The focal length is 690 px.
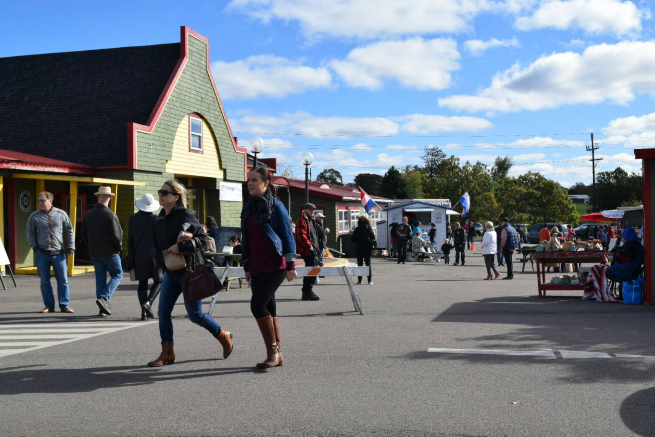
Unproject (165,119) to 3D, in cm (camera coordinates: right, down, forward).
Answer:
(-554, -339, 2371)

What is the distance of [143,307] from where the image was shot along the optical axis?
404 inches

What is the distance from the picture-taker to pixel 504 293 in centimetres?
1448

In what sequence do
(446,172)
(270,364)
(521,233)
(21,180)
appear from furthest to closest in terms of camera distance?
(446,172), (521,233), (21,180), (270,364)

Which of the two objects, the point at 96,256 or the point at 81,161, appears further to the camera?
the point at 81,161

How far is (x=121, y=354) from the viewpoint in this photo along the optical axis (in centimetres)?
758

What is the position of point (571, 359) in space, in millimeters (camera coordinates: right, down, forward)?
(2518, 1453, 7125)

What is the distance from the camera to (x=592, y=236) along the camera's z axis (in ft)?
150

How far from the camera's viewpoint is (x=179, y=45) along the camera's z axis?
2517 cm

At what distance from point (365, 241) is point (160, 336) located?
9997 mm

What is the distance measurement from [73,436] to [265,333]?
2.37 metres

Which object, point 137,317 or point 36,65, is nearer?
point 137,317

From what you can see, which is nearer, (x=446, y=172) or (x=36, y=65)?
(x=36, y=65)

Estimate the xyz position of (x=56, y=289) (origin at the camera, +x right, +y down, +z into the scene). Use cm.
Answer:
(-593, 156, 1512)

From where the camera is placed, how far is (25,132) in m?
23.9

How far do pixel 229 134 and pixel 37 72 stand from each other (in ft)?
24.7

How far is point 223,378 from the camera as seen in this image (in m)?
6.36

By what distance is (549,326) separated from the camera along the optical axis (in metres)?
9.48

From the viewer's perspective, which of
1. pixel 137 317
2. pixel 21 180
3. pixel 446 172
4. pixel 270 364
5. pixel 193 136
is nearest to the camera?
pixel 270 364

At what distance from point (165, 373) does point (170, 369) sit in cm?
15

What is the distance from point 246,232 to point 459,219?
5715 centimetres

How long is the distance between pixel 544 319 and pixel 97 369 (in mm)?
6511

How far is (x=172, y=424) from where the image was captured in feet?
16.1
